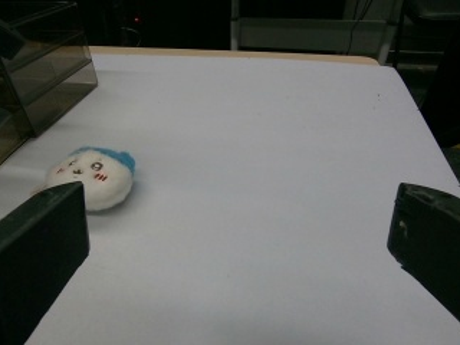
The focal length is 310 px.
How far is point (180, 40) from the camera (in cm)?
186.9
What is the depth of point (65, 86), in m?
0.358
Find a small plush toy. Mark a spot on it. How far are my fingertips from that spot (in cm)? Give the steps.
Where the fingertips would meet: at (234, 190), depth ≈ 11.2 cm
Small plush toy: at (101, 167), depth ≈ 22.4 cm
Ahead = object depth - fingertip depth = 22.4 - 11.2 = 11.2 cm
Right of the fingertips ≈ -8.6 cm
Down from the fingertips ≈ -1.0 cm
Distance = sqrt(ahead^2 + right^2 + down^2) = sqrt(11.2^2 + (-8.6)^2 + (-1.0)^2) = 14.2 cm
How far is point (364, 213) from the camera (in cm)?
22.2
